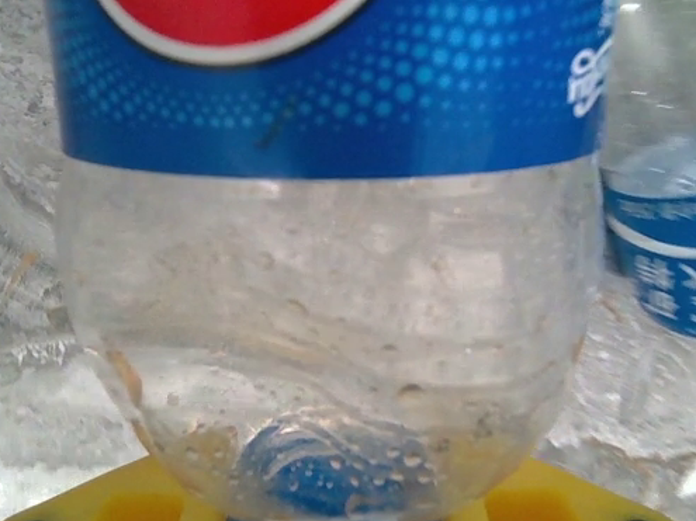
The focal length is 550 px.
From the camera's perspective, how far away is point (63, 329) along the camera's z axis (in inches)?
5.38

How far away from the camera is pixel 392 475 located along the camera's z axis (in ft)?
0.190

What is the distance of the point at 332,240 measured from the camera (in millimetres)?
62

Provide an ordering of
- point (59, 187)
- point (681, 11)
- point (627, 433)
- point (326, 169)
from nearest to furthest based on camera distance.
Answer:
1. point (326, 169)
2. point (59, 187)
3. point (681, 11)
4. point (627, 433)

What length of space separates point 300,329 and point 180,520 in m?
0.028

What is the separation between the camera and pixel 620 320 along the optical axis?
0.202 metres

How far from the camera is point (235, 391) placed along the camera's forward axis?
0.199 feet

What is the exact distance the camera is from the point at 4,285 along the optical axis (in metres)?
0.131

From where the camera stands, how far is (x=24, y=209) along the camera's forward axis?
5.10 inches

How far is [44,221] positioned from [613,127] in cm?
17.7

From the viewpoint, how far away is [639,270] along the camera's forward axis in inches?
6.70

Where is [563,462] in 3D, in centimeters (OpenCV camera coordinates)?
(7.8, 7.4, 20.3)

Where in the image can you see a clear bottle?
(329,271)

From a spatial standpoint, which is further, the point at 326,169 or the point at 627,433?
the point at 627,433

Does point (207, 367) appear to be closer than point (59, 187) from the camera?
Yes

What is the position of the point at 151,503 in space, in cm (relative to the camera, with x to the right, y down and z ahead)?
(-2.5, 3.1, 7.0)

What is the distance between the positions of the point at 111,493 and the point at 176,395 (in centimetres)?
1.9
